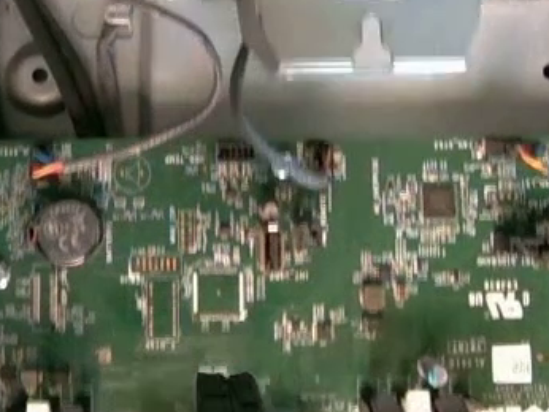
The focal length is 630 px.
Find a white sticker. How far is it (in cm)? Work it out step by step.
Position in the image: (511, 360)
Edge pixels: (512, 344), (512, 384)
Span in the image = 384 - 344 = 40 px
Actual span ≈ 1.3 cm
Depth = focal length * actual span / span in the image = 630 * 1.3 / 40 = 20.5 cm
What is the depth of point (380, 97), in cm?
22.7
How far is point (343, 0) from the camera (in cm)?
13.0
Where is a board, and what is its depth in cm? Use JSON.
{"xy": [448, 259], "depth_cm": 20.8}
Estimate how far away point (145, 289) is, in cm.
20.7
